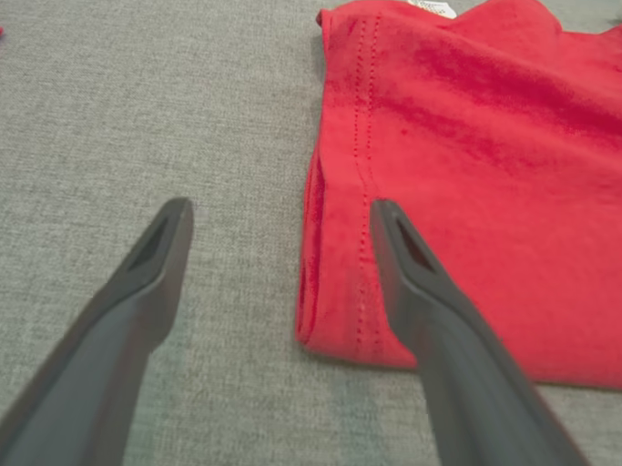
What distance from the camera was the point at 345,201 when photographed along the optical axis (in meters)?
0.140

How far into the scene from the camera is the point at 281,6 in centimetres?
23.2

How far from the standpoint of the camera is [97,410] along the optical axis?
2.49 inches

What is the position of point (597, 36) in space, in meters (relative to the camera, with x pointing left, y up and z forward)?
(-0.157, 0.108, 0.246)

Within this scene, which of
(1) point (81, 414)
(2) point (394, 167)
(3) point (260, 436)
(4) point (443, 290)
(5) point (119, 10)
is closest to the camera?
(1) point (81, 414)

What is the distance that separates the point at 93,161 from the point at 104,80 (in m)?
0.047

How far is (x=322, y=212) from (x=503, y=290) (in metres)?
0.059

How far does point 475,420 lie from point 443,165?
0.112 m

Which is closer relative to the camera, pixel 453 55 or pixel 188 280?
pixel 188 280

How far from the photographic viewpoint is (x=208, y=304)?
12.6 cm

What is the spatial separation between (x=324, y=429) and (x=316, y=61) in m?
0.156

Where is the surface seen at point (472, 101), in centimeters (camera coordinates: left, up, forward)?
(-6.3, 5.2, 17.5)

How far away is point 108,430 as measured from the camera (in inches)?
2.59

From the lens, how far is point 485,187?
0.534 feet

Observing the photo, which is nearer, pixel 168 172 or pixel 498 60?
pixel 168 172

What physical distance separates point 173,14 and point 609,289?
0.218m

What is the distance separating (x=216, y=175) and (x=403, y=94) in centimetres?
7.8

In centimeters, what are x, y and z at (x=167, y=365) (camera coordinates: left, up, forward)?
(3.8, -3.5, 11.6)

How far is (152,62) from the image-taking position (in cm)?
18.4

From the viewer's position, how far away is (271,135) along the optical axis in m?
0.168

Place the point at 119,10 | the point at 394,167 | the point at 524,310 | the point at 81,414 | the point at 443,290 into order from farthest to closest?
the point at 119,10
the point at 394,167
the point at 524,310
the point at 443,290
the point at 81,414

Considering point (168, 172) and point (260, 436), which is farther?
point (168, 172)

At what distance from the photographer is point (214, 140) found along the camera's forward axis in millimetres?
161
